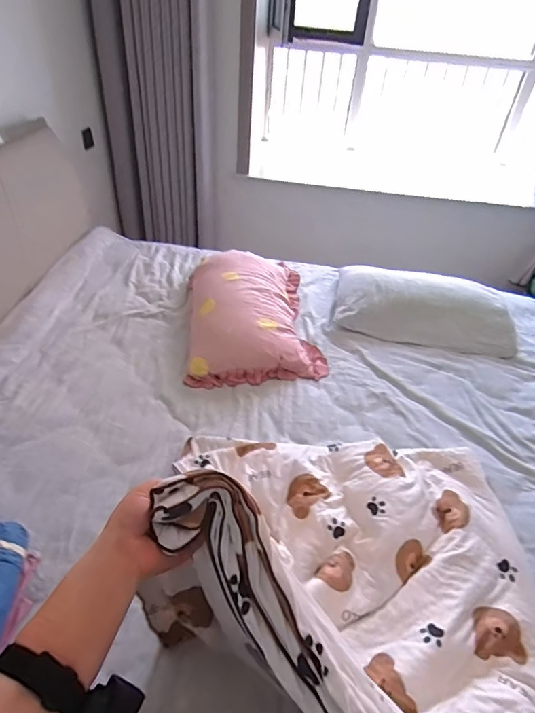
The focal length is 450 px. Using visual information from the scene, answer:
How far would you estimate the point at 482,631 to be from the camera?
83.0 centimetres

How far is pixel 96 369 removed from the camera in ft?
4.586

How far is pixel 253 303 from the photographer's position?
1.531m

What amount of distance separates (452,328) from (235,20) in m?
1.816

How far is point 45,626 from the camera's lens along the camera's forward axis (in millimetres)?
364

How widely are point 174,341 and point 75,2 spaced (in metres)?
1.733

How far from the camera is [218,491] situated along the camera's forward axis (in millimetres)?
473

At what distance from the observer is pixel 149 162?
2497mm

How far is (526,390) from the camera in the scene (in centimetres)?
147.7

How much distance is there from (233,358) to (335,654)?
104.1 cm

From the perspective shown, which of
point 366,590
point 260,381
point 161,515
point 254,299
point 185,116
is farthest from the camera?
point 185,116

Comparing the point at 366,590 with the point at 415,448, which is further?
the point at 415,448

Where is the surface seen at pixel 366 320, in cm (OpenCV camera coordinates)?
(37.2, -13.3, 167.0)

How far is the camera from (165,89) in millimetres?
2240

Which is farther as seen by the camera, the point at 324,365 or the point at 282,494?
the point at 324,365

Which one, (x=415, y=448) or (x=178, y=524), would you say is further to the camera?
(x=415, y=448)

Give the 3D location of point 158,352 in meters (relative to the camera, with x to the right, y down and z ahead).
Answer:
(-0.362, -0.015, 1.484)

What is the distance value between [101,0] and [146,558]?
250.7 cm

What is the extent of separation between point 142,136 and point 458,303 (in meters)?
1.856

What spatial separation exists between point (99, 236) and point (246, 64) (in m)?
1.204

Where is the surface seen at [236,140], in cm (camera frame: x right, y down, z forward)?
(-17.3, -120.6, 249.8)

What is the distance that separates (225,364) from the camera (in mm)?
1432

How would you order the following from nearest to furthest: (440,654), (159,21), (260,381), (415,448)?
(440,654), (415,448), (260,381), (159,21)
